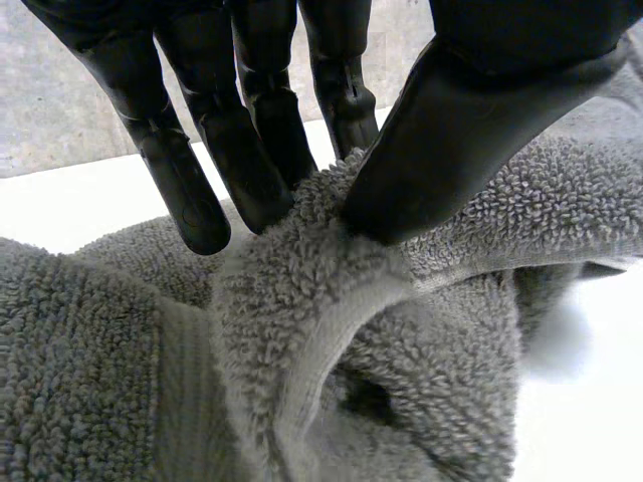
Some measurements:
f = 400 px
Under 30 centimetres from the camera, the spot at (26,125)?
No
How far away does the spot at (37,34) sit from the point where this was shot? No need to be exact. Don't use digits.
Forty-seven centimetres
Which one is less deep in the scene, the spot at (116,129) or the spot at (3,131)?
The spot at (3,131)
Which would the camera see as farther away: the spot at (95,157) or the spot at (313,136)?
The spot at (313,136)
